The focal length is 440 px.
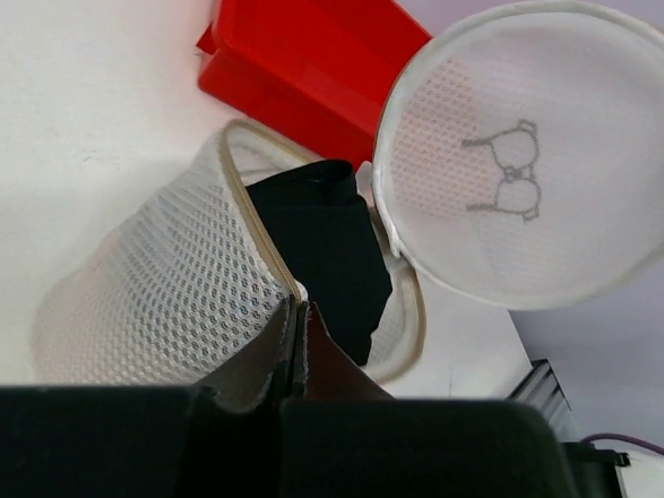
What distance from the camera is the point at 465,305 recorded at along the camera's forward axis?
0.635 meters

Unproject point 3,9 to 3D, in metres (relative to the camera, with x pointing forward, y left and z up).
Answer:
(0.326, 0.247, 0.181)

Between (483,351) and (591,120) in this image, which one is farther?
(483,351)

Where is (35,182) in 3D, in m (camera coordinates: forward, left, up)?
(0.300, 0.206, 0.046)

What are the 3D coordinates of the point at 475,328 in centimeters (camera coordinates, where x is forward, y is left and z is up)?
(63.3, -20.4, -11.3)

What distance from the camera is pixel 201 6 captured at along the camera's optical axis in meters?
0.475

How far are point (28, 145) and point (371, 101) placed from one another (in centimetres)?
45.7

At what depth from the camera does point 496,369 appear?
63.2cm

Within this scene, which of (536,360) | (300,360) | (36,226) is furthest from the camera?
(536,360)

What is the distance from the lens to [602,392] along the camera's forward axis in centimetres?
71.0

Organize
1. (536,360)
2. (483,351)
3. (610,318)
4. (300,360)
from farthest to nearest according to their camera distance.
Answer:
1. (536,360)
2. (610,318)
3. (483,351)
4. (300,360)

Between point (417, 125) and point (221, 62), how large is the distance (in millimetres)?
241

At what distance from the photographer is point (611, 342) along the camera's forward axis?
26.96 inches

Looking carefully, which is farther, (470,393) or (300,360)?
(470,393)

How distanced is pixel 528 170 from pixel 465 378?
0.406 m

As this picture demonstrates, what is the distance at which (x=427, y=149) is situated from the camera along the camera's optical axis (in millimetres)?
242

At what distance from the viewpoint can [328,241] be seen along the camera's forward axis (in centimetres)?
25.7

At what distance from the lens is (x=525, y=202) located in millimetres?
237

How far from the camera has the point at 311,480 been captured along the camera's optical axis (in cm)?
2.9

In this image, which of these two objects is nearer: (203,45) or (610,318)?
(203,45)

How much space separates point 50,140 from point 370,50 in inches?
20.12

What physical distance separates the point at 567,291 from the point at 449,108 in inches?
4.49

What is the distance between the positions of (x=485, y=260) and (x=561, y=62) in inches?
4.08
